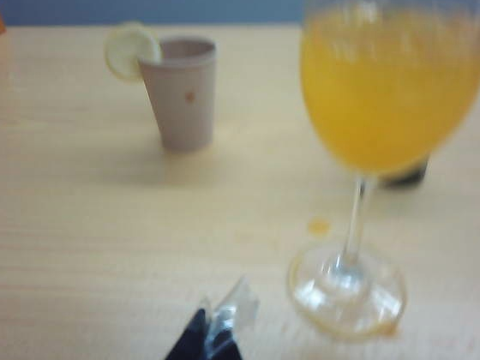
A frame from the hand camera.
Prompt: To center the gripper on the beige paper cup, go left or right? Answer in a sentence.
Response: With respect to the fingers, the beige paper cup is located on the left.

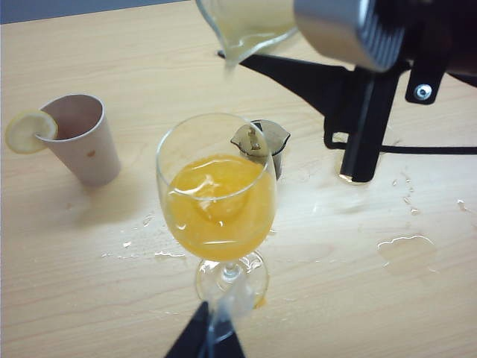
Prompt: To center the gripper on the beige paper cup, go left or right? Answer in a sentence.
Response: With respect to the fingers, the beige paper cup is located on the left.

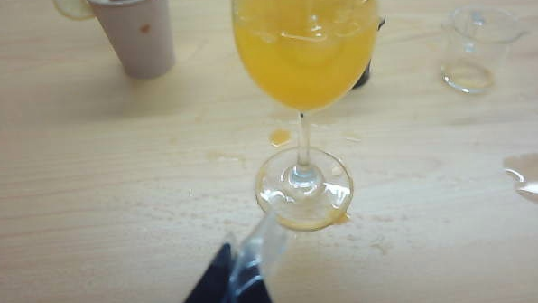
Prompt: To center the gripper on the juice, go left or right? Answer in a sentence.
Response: With respect to the fingers, the juice is located on the right.

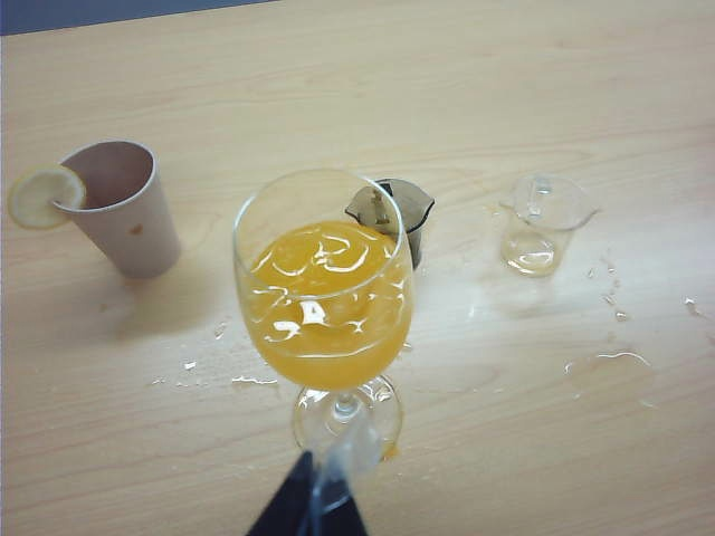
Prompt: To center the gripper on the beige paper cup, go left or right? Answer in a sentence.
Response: With respect to the fingers, the beige paper cup is located on the left.

